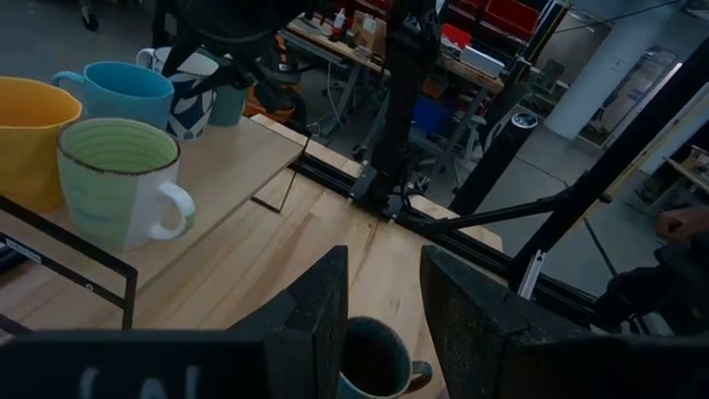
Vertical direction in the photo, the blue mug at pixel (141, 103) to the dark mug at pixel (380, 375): down.
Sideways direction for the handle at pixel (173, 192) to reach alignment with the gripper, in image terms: right.
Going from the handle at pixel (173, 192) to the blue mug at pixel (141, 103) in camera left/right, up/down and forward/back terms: 3.0 inches left, 3.9 inches up and 3.2 inches forward.
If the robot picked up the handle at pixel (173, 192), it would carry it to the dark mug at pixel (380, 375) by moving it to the right in the frame.
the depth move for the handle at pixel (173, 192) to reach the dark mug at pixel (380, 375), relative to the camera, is farther
